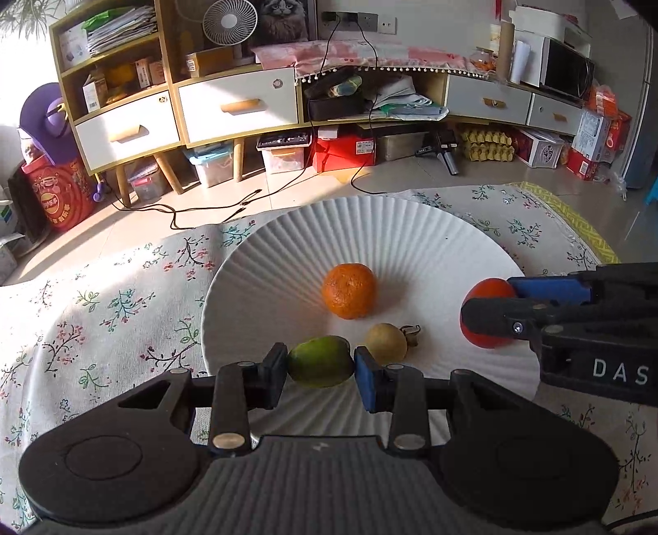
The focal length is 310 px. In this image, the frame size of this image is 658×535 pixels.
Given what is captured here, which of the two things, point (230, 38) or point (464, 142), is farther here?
point (464, 142)

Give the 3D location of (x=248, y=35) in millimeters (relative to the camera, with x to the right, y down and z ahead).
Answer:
(-234, -804, 738)

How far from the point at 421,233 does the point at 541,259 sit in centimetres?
13.9

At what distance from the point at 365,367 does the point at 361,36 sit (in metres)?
1.162

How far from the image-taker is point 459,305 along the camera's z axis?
0.197m

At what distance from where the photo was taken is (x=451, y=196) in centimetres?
31.0

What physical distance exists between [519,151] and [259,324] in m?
1.560

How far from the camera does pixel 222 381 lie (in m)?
0.092

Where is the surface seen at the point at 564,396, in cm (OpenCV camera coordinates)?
(16.7, 7.8, 14.8)

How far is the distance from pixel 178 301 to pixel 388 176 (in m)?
0.954

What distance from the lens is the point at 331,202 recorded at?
0.242 meters

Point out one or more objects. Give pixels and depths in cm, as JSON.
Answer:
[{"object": "mandarin orange", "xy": [349, 290], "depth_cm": 19.0}, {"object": "small yellowish fruit", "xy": [385, 343], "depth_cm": 17.1}, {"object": "red tomato", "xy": [488, 289], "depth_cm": 14.7}, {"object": "white ribbed plate", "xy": [288, 255], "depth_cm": 22.1}, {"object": "green fruit", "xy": [319, 361], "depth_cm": 13.8}]

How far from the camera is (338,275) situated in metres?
0.195

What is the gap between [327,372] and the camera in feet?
0.452

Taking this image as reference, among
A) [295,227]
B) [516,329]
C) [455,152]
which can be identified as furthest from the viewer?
[455,152]

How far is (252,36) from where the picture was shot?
81.1 cm

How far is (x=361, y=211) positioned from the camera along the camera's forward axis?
0.241 metres

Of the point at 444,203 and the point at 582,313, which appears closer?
the point at 582,313
